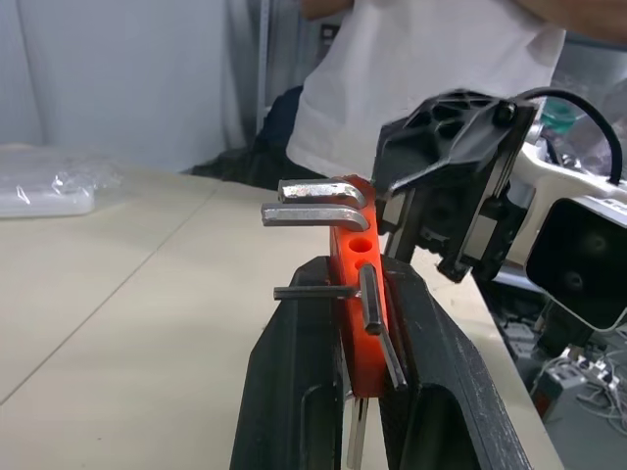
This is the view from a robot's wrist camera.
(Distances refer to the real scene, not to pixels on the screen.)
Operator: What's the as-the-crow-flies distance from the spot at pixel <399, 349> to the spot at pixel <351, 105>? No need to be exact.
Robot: Roughly 60 cm.
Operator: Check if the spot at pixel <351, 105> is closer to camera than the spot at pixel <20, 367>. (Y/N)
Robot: N.
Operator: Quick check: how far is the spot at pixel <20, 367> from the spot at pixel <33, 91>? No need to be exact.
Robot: Roughly 83 cm.
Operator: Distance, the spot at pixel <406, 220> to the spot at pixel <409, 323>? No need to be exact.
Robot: Roughly 10 cm.
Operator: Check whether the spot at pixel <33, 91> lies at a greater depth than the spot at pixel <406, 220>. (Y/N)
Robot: Y.
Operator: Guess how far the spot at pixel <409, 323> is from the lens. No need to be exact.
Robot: Roughly 7 cm.
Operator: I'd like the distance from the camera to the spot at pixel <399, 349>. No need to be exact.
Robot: Roughly 7 cm.
